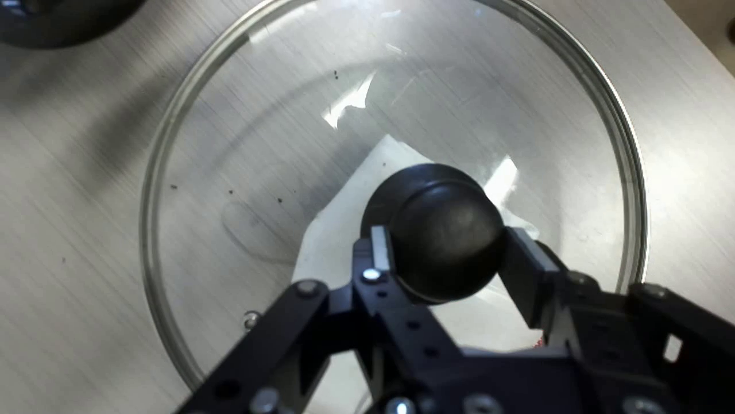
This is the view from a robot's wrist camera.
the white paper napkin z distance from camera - 10.2 in
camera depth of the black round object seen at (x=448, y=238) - 6.1 in
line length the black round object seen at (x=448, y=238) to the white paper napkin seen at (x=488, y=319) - 5.1 in
